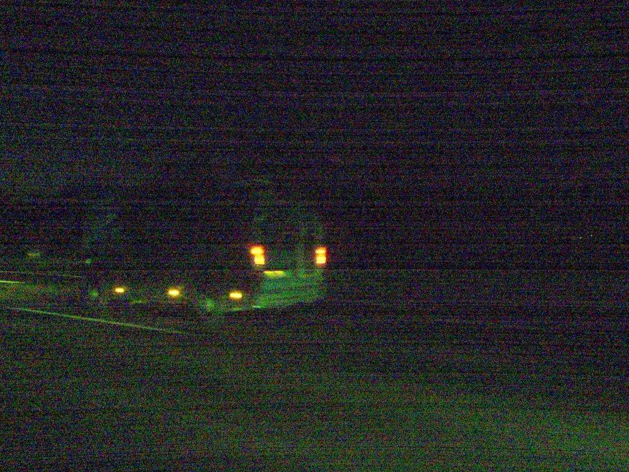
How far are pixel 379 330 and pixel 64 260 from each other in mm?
26665

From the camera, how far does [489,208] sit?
2174cm

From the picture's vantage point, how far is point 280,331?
876 cm

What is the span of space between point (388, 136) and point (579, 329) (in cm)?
1492

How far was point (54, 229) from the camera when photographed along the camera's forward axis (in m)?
38.9

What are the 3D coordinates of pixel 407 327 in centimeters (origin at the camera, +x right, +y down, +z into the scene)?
(176, 166, 910)

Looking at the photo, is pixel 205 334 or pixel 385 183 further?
pixel 385 183

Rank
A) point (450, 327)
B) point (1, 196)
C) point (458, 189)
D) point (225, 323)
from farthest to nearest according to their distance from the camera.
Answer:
point (1, 196), point (458, 189), point (225, 323), point (450, 327)

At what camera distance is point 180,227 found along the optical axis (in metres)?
10.7

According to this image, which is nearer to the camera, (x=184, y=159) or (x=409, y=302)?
(x=409, y=302)

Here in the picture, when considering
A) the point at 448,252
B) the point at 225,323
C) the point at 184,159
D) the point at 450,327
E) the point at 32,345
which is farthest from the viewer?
the point at 184,159

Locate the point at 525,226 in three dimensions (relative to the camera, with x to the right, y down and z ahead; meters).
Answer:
(7.52, -0.34, 16.77)

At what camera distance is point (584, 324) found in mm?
9005

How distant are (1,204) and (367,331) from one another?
6718cm

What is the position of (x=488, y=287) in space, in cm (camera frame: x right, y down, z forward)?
(499, 141, 1359)

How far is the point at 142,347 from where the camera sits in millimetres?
7539

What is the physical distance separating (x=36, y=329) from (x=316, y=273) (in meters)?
5.12

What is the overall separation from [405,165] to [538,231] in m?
7.60

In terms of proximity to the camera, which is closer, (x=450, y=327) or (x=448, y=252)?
(x=450, y=327)

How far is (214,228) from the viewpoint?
9.80 meters

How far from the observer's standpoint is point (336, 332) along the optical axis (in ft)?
28.2

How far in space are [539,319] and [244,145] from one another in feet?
72.9

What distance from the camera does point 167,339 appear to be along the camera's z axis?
821cm
